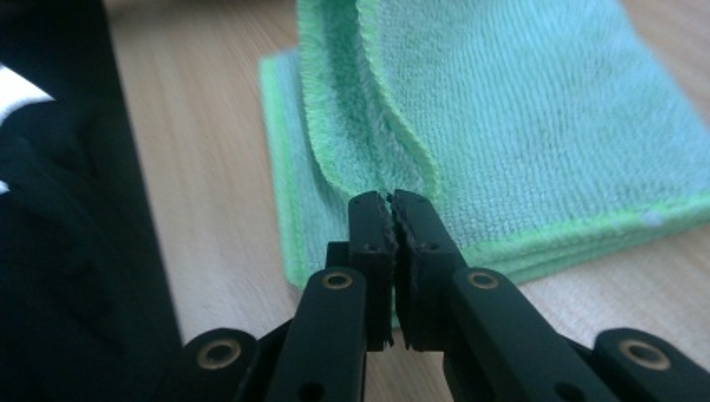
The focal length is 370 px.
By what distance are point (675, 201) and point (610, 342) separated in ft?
0.204

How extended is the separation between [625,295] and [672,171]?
0.038 m

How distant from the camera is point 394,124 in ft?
0.386

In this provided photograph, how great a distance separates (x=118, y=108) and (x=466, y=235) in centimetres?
20.1

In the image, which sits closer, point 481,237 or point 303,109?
point 481,237

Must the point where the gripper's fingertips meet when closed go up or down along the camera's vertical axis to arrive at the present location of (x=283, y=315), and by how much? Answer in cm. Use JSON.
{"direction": "down", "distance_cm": 3.1}

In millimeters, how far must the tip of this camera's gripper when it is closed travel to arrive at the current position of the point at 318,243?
21

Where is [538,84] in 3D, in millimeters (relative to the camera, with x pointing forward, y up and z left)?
(123, 39, -63)

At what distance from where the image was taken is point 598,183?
99mm

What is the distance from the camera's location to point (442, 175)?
0.372ft

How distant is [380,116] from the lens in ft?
0.400

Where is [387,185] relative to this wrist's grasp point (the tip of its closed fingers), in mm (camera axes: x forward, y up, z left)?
(3, 11, -2)

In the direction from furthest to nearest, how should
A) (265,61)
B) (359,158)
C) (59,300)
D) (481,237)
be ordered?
(265,61) > (59,300) > (359,158) > (481,237)

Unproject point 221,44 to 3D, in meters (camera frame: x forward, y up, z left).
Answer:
(0.199, 0.086, 0.073)

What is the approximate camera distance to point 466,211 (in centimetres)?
10.5

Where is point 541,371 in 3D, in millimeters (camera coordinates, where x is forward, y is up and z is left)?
(47, -22, -24)

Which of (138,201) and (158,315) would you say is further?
(138,201)

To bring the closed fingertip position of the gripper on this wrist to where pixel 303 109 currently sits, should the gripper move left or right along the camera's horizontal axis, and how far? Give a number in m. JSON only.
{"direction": "left", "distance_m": 0.030}

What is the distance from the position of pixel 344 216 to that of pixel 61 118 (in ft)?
0.692

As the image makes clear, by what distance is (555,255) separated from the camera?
0.094 m

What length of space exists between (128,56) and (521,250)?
236 millimetres

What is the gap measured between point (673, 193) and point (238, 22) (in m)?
0.209

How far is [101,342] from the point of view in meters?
0.140

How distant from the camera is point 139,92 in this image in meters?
0.197

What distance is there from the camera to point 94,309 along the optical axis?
0.146 m

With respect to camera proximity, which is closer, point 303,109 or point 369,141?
point 369,141

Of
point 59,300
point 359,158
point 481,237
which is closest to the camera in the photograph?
point 481,237
